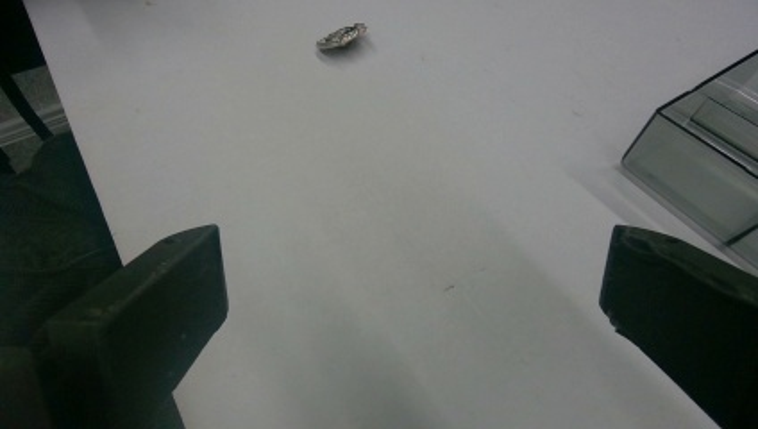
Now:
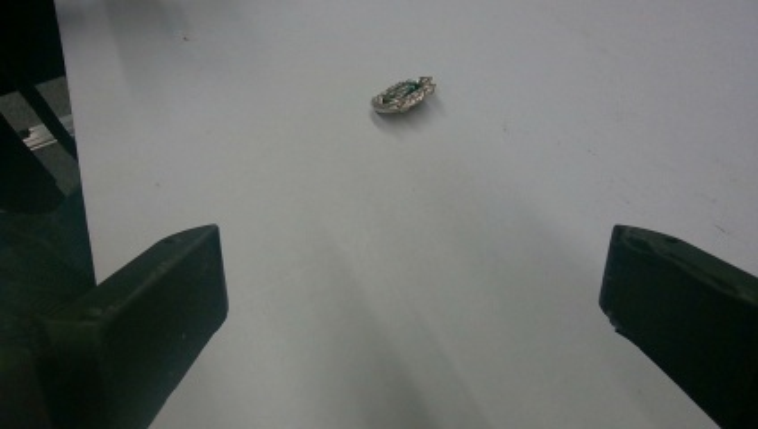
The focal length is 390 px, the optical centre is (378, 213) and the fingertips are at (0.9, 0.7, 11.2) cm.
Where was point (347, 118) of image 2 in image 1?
[297, 57]
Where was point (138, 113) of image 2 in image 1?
[114, 62]
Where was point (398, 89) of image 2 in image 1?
[337, 32]
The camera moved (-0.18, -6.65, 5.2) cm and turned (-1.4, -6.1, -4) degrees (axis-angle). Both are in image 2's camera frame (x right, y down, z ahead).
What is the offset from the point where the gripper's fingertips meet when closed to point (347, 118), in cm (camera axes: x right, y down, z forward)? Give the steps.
In image 1: (297, 57)
Lens distortion: small
Without the rotation = (297, 57) rotated by (1.4, 6.1, 4) degrees = (350, 44)
Disparity in y = 44 - 118 = -74 px
Pixels from centre = 44 - 213 = -169 px
Depth = (focal length * move down - pixels from centre * move ahead) / disparity = (390 * (-6.65) - (-169) * 5.2) / (-74) = (-2593.5 - (-878.8)) / (-74) = -1714.7 / (-74) = 23.2 cm
Right of the camera = (x - centre x) * depth / focal length = (347 - 378) * 23.2 / 390 = -1.8 cm
Down from the camera = (y - centre y) * depth / focal length = (118 - 213) * 23.2 / 390 = -5.7 cm
From the fingertips = (right, down, depth) - fingertips = (-1.8, -5.7, 23.2) - (0.9, 0.7, 11.2) = (-2.7, -6.4, 12.0) cm
Between the fingers? no
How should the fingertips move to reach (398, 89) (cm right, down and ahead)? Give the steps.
In image 1: (337, 32)
Lens distortion: small
Without the rotation = (337, 32) rotated by (1.4, 6.1, 4) degrees = (392, 20)
Disparity in y = 20 - 89 = -69 px
Pixels from centre = 20 - 213 = -193 px
Depth = (focal length * move down - pixels from centre * move ahead) / disparity = (390 * (-6.65) - (-193) * 5.2) / (-69) = (-2593.5 - (-1003.6)) / (-69) = -1589.9 / (-69) = 23.0 cm
Right of the camera = (x - centre x) * depth / focal length = (398 - 378) * 23.0 / 390 = 1.2 cm
Down from the camera = (y - centre y) * depth / focal length = (89 - 213) * 23.0 / 390 = -7.3 cm
From the fingertips = (right, down, depth) - fingertips = (1.2, -7.3, 23.0) - (0.9, 0.7, 11.2) = (0.3, -8.0, 11.8) cm
Between the fingers? no
